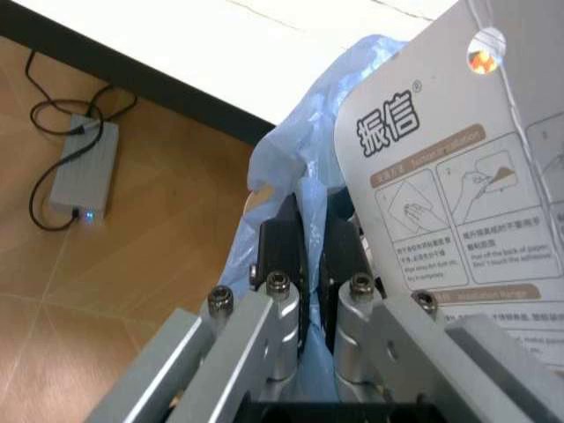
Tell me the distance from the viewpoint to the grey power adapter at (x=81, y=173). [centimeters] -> Somewhere near 87.7 cm.
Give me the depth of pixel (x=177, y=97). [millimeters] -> That's 249 mm.
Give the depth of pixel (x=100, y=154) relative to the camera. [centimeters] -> Depth: 92.4 cm.
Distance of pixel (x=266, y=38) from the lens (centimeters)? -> Somewhere near 27.9 cm.
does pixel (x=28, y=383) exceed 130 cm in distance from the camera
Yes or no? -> No.
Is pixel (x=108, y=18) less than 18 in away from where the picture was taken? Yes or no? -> Yes.
